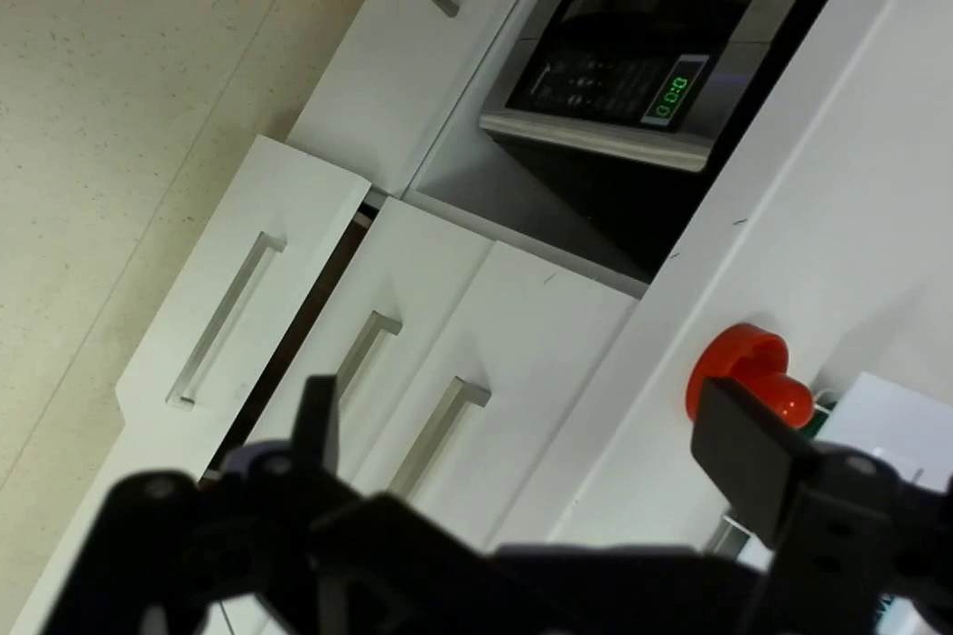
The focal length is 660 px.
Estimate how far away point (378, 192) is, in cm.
82.4
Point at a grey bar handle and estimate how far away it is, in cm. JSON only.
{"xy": [378, 323], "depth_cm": 63.2}
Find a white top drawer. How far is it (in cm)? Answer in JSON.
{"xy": [290, 201], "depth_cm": 87.3}
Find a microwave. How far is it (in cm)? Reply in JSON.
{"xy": [635, 84], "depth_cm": 60.4}
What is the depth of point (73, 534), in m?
1.110
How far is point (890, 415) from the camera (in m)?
0.439
